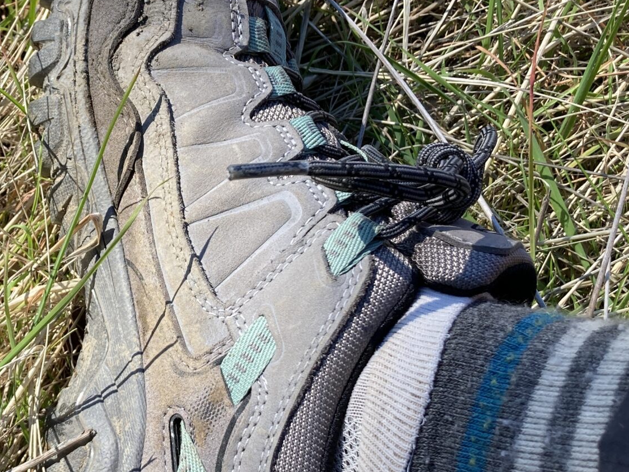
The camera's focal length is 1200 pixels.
Input: Estimate depth: the striped sock @ (x=518, y=458). In cm, please. Digits only.
Output: 34.4
